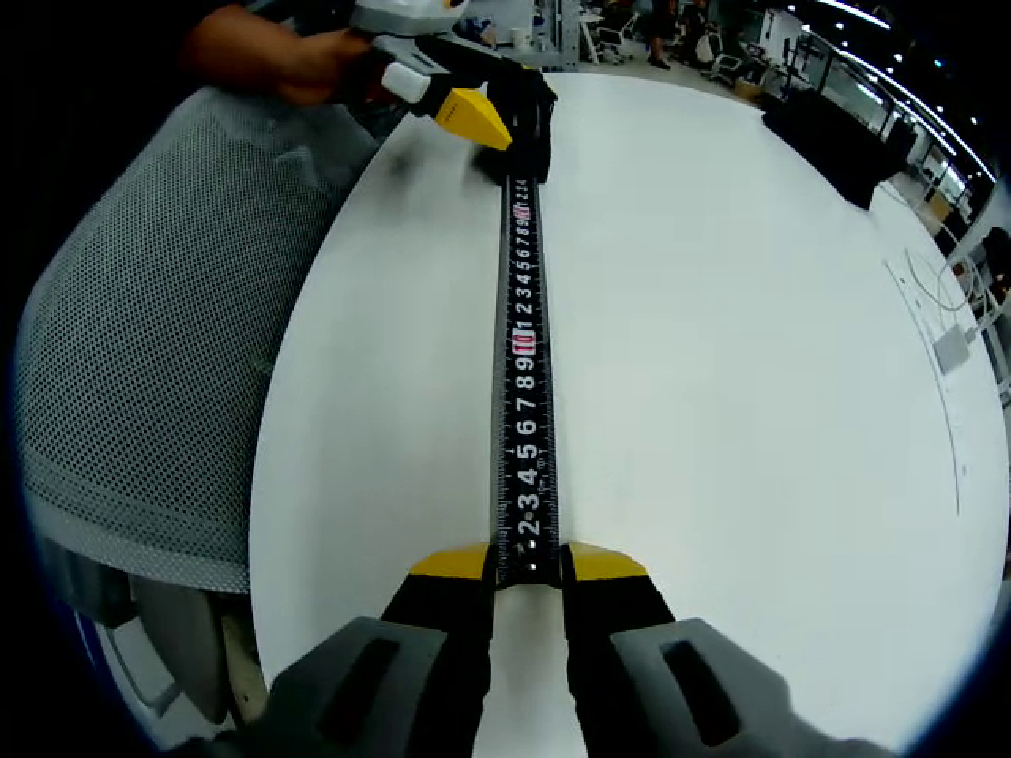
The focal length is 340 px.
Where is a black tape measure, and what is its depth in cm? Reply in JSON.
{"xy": [525, 414], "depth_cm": 13.6}
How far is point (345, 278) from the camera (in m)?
0.194
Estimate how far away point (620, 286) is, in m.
0.175
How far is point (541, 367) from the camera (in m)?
0.145
